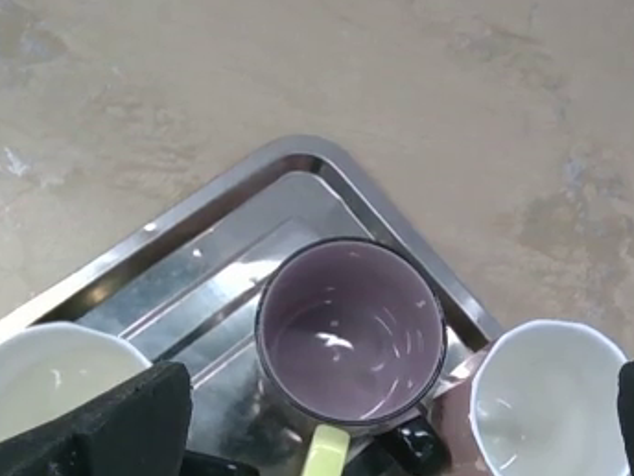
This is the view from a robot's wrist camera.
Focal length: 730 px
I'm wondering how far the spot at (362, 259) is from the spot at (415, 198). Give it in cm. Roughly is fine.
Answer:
About 11cm, straight-line.
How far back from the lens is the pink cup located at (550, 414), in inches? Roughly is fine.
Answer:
It's about 14in away.
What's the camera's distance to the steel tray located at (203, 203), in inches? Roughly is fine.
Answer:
Close to 17in.
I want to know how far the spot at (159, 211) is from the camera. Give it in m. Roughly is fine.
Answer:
Looks like 0.44m.
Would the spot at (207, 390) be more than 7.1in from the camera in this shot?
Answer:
Yes
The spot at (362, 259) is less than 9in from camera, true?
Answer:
No
